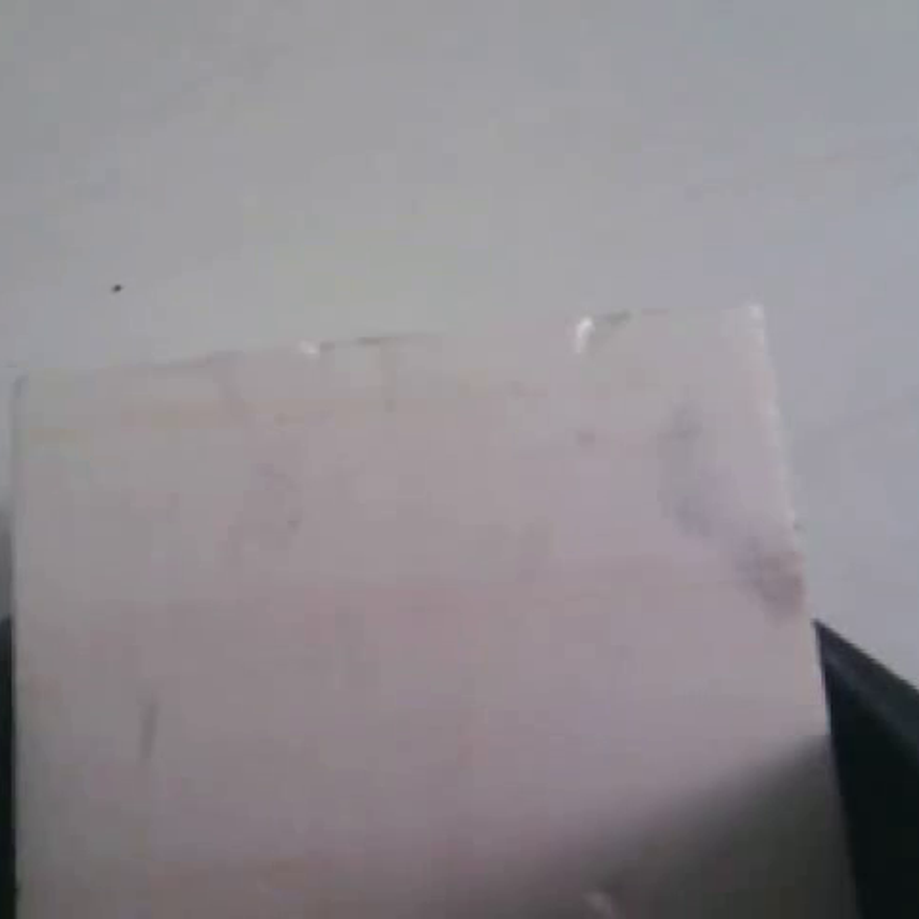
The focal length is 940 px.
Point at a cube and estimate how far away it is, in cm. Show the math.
Location: (410, 613)
Endpoints: (13, 620), (808, 612)
Apparent size = √((808 − 13)² + (620 − 612)²) = 795 px
Real size ≈ 6.8 cm
Distance from the camera = focal length × real size ÷ apparent size = 940 × 6.8 ÷ 795 = 8.0 cm
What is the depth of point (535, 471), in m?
0.083
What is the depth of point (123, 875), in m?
0.077
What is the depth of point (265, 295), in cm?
18.1
